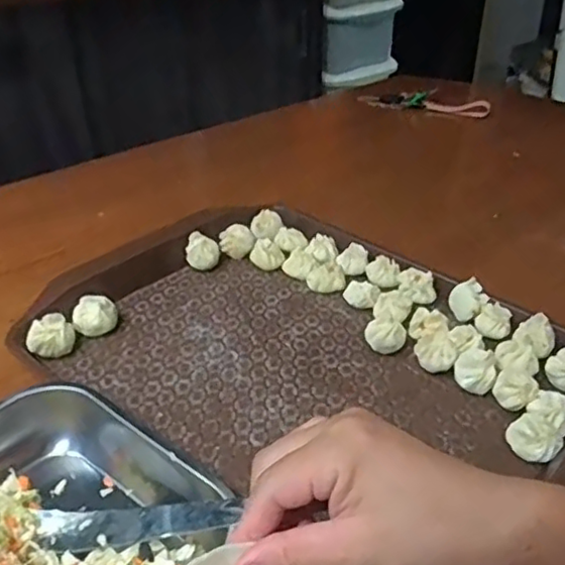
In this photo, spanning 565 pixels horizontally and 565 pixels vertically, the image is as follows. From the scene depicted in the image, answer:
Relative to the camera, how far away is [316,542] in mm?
256

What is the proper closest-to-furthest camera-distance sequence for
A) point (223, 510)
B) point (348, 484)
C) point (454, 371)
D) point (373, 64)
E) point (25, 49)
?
point (348, 484)
point (223, 510)
point (454, 371)
point (25, 49)
point (373, 64)

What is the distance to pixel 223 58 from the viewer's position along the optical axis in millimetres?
1763

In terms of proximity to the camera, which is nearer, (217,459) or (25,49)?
(217,459)

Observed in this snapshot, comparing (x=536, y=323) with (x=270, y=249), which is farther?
(x=270, y=249)

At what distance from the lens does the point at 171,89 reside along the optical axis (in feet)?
5.585

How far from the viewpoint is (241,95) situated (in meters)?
1.831

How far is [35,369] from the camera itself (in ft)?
1.564

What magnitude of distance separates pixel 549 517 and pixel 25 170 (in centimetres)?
144.1

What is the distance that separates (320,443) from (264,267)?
1.115 ft

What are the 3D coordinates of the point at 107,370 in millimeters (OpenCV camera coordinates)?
(-129, 66, 479)

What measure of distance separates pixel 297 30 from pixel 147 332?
1513 millimetres

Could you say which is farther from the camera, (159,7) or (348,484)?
(159,7)

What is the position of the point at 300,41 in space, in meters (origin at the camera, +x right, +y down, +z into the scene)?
(0.053, -0.672, 1.844)

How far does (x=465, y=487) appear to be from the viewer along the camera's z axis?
0.257 meters

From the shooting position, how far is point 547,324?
48.3cm

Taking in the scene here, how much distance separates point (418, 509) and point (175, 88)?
5.293 feet

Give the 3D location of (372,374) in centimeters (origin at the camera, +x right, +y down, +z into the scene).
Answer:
(6.7, 6.9, 46.8)

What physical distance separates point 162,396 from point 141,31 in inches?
52.94

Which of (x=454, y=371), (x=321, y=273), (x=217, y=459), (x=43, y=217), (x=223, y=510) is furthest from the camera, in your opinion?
(x=43, y=217)

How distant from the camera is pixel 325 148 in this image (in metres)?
0.824

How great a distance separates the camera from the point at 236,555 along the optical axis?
262 millimetres

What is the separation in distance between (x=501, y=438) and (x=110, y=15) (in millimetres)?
1414
